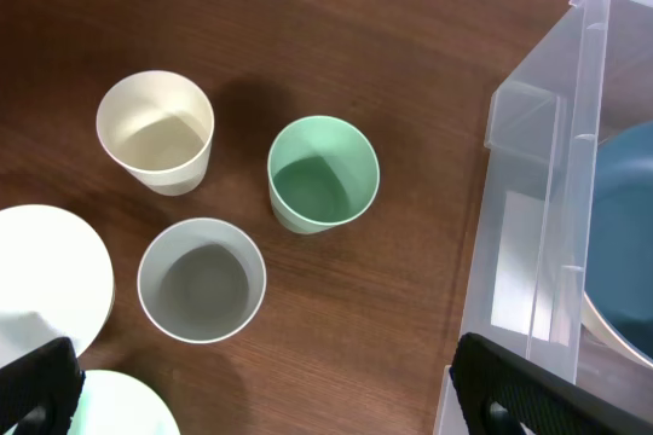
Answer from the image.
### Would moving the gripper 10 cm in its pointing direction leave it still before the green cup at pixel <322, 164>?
yes

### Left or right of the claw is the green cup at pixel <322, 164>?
right

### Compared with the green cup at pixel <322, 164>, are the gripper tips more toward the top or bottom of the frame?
bottom

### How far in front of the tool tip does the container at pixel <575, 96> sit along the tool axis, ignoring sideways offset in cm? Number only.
17.8

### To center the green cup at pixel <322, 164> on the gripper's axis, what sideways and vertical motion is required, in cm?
right 4.3, down 3.3

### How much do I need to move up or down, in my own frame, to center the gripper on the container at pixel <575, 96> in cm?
up 3.5

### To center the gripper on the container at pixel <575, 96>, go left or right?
right

